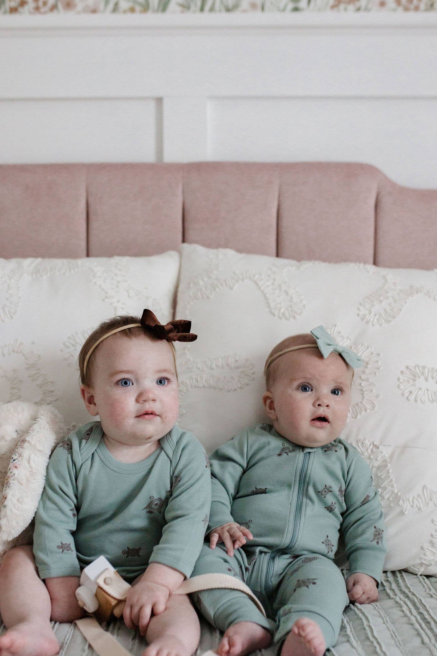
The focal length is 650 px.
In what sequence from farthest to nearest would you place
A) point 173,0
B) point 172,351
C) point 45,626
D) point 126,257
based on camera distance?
point 173,0 > point 126,257 > point 172,351 > point 45,626

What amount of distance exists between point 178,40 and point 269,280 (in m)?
0.76

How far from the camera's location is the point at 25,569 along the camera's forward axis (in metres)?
1.04

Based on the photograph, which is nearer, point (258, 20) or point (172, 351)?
point (172, 351)

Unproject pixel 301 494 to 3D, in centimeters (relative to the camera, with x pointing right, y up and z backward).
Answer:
(15, -30, -117)

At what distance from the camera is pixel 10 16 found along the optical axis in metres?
1.70

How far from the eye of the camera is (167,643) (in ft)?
2.78

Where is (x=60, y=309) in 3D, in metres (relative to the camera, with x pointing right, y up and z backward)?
(-0.32, 0.04, -1.32)

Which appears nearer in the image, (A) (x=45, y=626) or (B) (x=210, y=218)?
(A) (x=45, y=626)

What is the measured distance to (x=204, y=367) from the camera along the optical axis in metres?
1.30

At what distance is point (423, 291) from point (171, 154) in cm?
77

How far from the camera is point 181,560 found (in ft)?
3.35

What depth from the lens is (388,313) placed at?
1.30 meters

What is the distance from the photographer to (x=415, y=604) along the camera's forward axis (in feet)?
3.38

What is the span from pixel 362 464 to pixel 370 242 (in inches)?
24.5

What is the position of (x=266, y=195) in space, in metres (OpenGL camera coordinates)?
(0.12, 0.32, -1.60)

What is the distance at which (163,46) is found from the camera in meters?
1.71

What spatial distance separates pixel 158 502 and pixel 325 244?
79 cm

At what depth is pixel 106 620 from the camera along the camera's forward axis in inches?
38.9

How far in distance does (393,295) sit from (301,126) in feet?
2.09

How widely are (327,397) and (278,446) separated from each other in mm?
132

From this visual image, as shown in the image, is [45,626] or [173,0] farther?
[173,0]

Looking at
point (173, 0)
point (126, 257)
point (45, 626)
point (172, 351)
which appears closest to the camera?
point (45, 626)
